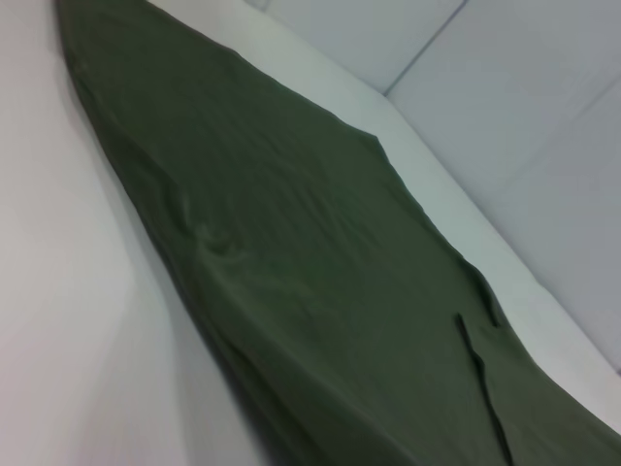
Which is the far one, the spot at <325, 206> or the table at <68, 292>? spot at <325, 206>
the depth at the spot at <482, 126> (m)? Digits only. 1.174
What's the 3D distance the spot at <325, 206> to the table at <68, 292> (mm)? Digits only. 325
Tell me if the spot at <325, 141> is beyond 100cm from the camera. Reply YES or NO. NO
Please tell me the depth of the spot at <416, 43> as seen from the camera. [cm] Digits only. 128.8
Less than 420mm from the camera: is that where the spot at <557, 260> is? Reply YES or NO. NO
